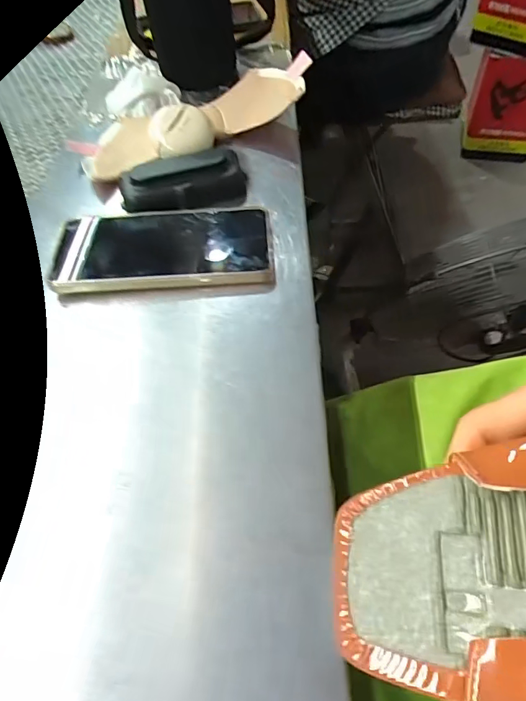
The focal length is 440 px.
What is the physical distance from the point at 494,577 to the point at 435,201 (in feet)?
5.768

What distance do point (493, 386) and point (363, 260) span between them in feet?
2.764

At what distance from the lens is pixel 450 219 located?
1.697 m

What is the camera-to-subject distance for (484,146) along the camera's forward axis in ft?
5.238

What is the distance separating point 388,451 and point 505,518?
8.56 inches

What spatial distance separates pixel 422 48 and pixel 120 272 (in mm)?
708

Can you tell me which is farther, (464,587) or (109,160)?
(109,160)

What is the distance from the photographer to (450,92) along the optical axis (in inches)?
31.51

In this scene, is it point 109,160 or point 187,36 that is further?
point 187,36

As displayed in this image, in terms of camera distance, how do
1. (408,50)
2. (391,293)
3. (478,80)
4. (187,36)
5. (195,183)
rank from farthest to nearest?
(478,80), (391,293), (408,50), (187,36), (195,183)

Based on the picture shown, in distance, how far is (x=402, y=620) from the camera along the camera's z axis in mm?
155

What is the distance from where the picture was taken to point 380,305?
3.984 ft

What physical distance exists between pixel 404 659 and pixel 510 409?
4.19 inches

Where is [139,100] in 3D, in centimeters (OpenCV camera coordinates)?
(-12.4, -25.1, 44.0)

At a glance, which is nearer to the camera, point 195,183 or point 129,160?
point 195,183

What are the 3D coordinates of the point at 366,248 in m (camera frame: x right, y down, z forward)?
(0.288, -0.283, 1.216)

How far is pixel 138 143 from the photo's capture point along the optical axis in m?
0.422

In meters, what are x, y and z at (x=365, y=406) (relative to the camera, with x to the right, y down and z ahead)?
(0.096, 0.052, 0.411)

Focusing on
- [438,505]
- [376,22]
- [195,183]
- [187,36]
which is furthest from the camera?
[376,22]

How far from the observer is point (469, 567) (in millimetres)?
156

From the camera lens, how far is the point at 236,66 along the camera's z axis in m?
0.527

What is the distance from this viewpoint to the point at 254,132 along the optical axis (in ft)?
1.367

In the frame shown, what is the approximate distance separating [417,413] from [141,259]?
0.258m
